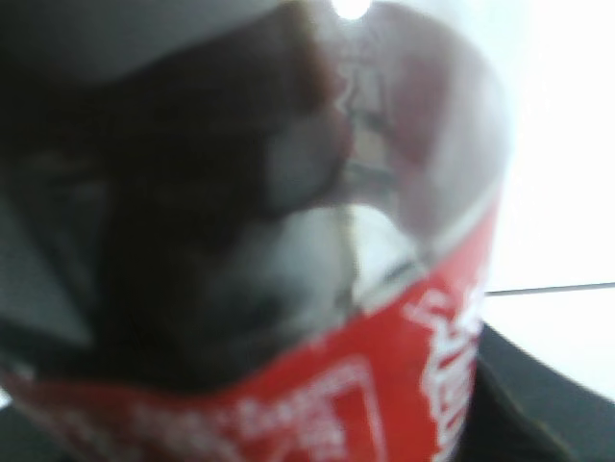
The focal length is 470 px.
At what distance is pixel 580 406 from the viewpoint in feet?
0.22

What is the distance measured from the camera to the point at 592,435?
0.190 feet

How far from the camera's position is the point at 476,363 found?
7.9 centimetres

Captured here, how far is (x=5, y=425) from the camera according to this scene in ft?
0.21

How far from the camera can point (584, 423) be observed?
0.200 ft

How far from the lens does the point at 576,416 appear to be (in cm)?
6.3

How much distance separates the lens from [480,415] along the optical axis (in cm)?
6.7

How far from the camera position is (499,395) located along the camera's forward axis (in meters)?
0.07

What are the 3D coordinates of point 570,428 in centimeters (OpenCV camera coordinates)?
(3.3, 2.7, 6.0)

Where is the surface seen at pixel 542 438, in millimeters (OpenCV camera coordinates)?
(28, 27, 57)

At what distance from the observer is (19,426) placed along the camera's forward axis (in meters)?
0.06
